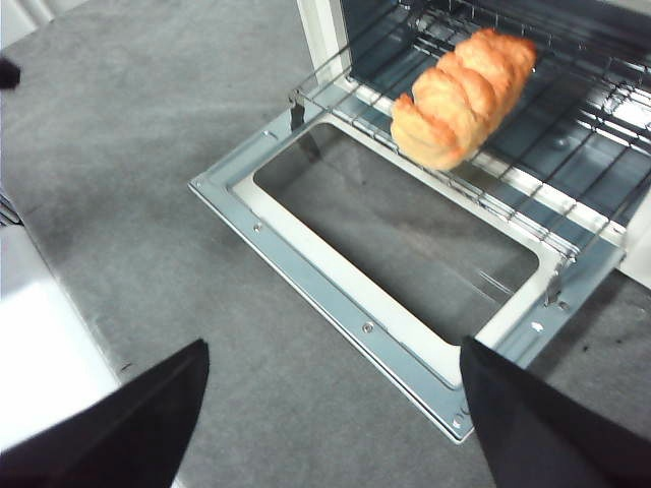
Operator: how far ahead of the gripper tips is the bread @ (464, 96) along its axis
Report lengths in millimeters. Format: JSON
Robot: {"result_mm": 188}
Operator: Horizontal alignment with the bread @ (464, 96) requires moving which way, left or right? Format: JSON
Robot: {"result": "right"}
